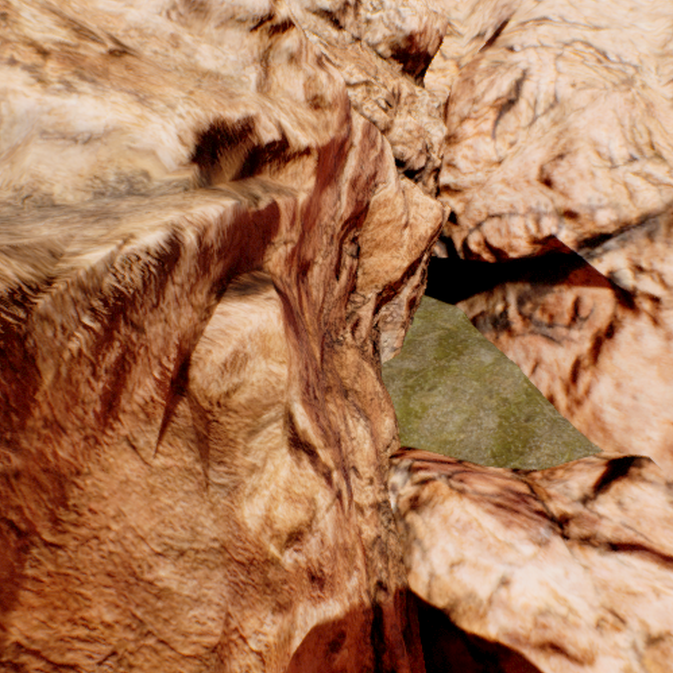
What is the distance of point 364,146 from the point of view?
9389mm

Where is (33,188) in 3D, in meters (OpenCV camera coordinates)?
(-2.64, -1.30, 4.08)

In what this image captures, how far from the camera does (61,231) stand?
10.9 feet

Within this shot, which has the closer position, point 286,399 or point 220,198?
point 220,198

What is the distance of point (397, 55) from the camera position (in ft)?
43.9

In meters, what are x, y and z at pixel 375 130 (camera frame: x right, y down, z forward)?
(0.94, -4.68, 9.87)

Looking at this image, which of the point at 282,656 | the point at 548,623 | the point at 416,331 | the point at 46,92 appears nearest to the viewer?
the point at 282,656

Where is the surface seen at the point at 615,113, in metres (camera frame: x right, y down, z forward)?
(7.83, -6.21, 11.54)

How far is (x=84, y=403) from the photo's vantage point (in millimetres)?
2814

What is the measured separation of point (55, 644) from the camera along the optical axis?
2.12 m

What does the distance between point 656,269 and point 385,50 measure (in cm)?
1001

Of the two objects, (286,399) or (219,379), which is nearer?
(219,379)

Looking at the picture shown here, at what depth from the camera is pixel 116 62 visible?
16.2 feet

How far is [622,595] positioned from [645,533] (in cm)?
186

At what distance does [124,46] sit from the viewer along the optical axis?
542 cm

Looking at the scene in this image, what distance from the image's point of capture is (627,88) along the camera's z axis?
11.9m

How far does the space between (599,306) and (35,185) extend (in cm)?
1269

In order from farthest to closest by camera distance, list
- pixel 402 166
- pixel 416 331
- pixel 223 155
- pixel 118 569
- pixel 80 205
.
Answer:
pixel 416 331 > pixel 402 166 > pixel 223 155 > pixel 80 205 > pixel 118 569

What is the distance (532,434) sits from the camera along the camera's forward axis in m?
12.3

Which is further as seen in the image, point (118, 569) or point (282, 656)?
point (282, 656)

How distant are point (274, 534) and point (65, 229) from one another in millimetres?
3203

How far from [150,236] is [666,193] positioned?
494 inches

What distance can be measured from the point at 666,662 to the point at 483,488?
14.6 feet
